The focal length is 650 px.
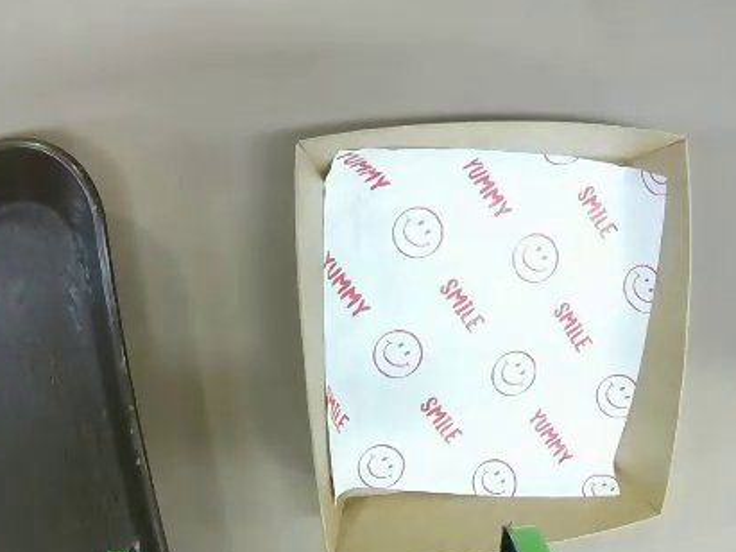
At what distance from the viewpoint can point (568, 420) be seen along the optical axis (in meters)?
0.245

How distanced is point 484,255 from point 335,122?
0.070 m

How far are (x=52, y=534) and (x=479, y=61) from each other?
24.4cm

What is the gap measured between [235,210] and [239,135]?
2.6cm

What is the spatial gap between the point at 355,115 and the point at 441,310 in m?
0.076

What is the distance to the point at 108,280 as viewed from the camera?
18.7 cm

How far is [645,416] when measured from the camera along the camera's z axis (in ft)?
0.768

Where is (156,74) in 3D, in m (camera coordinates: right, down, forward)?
(-0.072, -0.071, 0.210)

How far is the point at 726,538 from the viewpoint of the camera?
0.275 metres

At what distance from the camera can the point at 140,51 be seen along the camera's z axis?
0.683 feet

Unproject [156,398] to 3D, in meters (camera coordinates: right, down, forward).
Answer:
(-0.078, 0.044, 0.227)

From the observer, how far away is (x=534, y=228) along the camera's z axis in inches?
9.11

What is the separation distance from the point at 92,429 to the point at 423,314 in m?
0.129

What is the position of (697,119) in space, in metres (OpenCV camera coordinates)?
(0.133, -0.066, 0.237)

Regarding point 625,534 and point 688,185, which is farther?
point 625,534

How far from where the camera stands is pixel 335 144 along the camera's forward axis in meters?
0.213

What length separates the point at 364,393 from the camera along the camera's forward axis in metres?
0.234

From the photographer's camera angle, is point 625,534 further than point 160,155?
Yes

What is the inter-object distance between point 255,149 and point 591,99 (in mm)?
125

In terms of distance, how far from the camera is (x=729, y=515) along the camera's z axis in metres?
0.272
